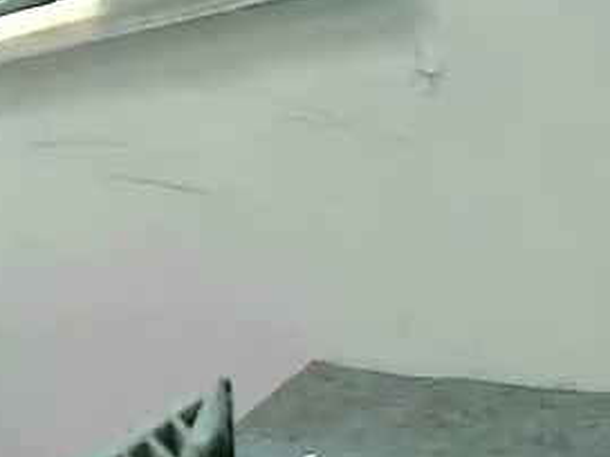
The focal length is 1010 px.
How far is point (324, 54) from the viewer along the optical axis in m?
0.601

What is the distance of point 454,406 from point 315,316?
0.132 meters

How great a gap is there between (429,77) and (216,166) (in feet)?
0.603

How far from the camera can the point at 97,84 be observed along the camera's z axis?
0.733 m

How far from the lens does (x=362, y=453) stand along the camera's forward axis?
0.551 m

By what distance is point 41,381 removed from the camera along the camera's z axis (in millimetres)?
906

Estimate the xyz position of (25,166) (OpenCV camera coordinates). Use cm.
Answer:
(-22.3, -4.9, 81.8)

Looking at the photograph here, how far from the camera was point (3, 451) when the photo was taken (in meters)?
0.984

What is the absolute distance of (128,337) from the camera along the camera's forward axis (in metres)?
0.805

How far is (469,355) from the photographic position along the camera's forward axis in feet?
1.979

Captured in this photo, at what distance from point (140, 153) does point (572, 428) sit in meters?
0.366

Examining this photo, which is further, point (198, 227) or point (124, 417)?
point (124, 417)

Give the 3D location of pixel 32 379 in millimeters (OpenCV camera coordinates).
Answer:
(-243, 135, 912)

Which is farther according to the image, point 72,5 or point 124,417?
point 124,417

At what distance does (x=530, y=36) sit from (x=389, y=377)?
0.238 m

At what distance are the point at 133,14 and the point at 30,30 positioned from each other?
0.345ft

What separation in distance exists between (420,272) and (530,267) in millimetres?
74

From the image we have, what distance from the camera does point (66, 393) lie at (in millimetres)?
885

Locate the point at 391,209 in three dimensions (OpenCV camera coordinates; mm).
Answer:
(52, -11, 605)

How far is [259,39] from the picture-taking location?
62.8cm
